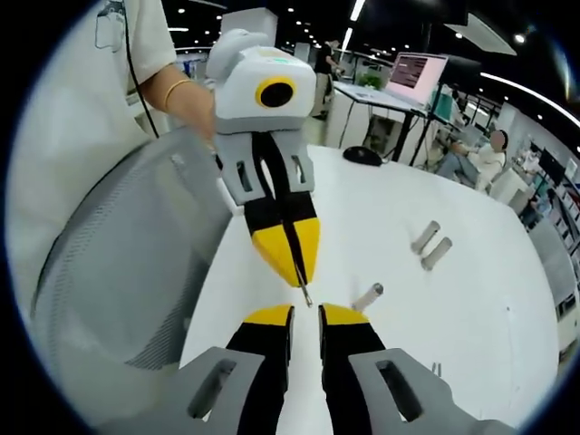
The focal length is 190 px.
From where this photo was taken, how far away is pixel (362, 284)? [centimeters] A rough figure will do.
Maybe 24 centimeters.
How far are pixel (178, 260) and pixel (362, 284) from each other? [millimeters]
260 millimeters
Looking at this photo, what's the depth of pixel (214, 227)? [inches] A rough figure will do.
Somewhere near 12 inches.
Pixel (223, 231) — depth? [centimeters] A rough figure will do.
It's roughly 31 centimeters from the lens.
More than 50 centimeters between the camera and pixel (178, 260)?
nope
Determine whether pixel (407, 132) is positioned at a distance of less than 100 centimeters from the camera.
yep
